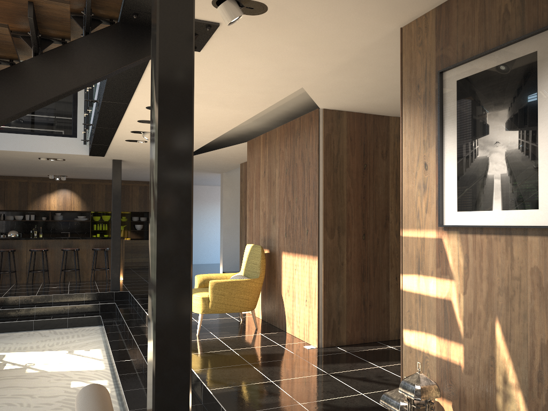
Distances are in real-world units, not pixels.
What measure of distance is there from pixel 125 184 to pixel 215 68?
11.3m

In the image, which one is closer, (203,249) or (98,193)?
(98,193)

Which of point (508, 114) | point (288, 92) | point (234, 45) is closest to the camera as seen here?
point (508, 114)

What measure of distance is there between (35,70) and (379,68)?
261 cm

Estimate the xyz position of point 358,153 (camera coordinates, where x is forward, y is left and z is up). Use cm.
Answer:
(554, -98, 69)

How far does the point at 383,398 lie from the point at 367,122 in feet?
11.7

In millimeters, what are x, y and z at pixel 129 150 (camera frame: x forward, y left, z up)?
(8498, 2592, 1108)

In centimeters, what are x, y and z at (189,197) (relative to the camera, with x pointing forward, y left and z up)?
(223, 40, 7)

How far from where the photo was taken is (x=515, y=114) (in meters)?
2.30

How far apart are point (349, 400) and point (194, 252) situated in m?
12.9

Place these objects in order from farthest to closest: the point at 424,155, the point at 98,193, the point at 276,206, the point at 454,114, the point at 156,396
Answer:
the point at 98,193, the point at 276,206, the point at 424,155, the point at 454,114, the point at 156,396

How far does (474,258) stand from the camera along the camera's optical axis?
2547 millimetres

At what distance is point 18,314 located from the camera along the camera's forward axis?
865cm

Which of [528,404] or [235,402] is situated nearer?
[528,404]

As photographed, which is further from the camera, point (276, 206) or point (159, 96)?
point (276, 206)

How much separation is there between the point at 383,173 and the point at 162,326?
406 cm

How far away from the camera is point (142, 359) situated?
18.7ft

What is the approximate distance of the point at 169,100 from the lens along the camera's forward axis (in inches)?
87.0

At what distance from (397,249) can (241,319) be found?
2.46m

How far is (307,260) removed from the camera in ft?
18.2

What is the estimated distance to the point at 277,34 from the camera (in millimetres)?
3280

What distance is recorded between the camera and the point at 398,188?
18.9 feet

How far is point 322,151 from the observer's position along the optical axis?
5377 millimetres
